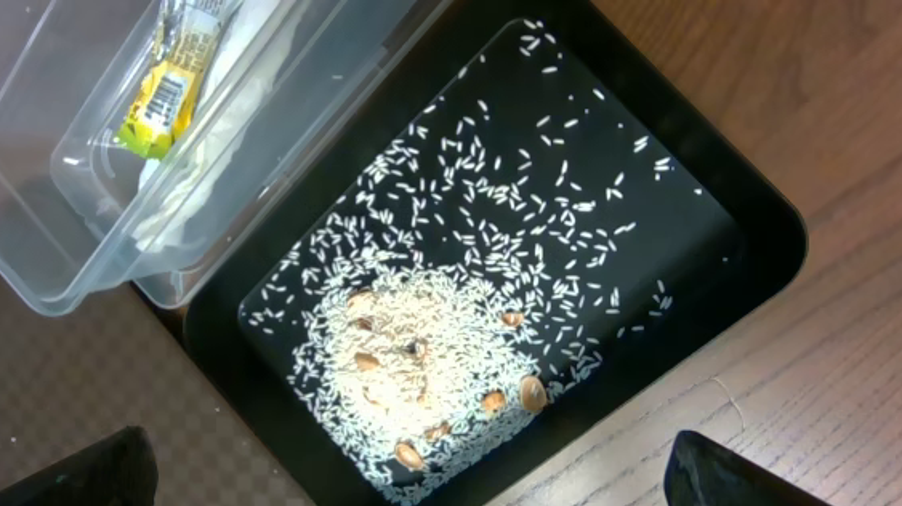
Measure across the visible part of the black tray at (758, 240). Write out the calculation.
Real size: about 29.2 cm
Edge pixels: (268, 444), (677, 95)
Size in the image = sqrt((677 - 268)^2 + (444 - 95)^2) = 538 px
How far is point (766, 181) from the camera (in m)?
0.220
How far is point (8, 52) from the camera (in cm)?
26.0
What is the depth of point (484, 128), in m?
0.273
